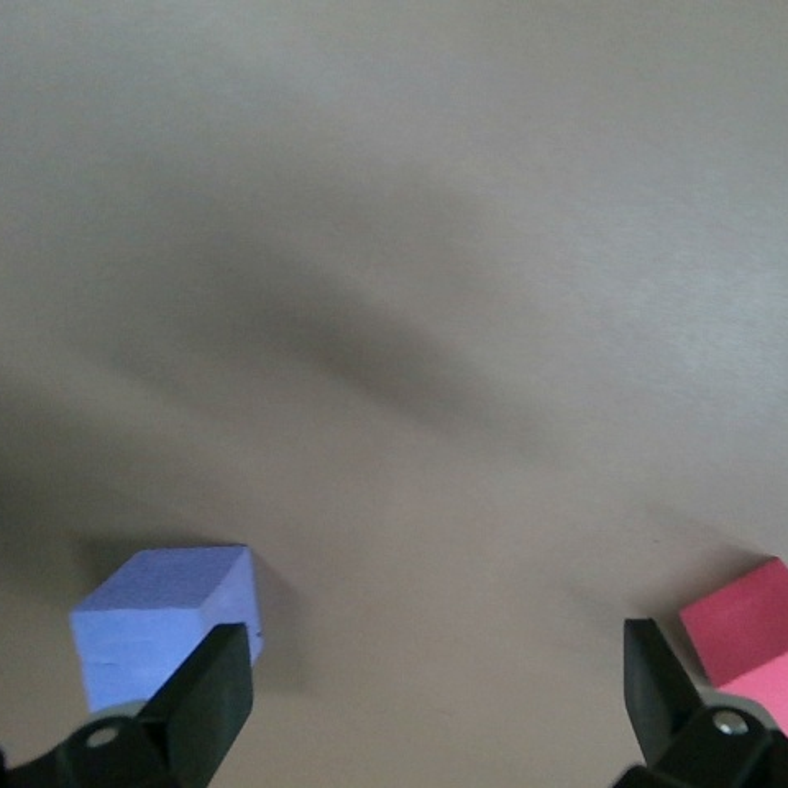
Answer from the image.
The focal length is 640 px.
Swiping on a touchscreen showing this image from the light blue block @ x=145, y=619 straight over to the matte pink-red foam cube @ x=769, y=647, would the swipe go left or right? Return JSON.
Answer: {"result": "right"}
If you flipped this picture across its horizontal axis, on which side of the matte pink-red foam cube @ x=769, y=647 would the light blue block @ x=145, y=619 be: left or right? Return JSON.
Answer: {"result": "left"}
